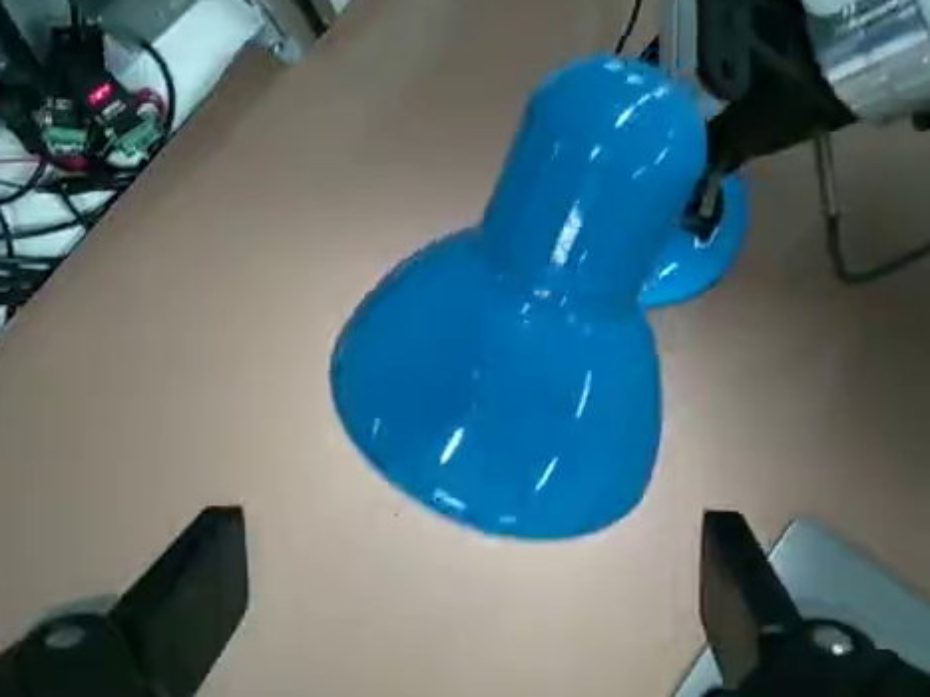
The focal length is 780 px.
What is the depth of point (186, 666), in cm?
11.6
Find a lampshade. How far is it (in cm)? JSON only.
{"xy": [526, 379], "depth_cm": 22.7}
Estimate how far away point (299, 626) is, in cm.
50.3
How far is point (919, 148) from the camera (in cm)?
54.4
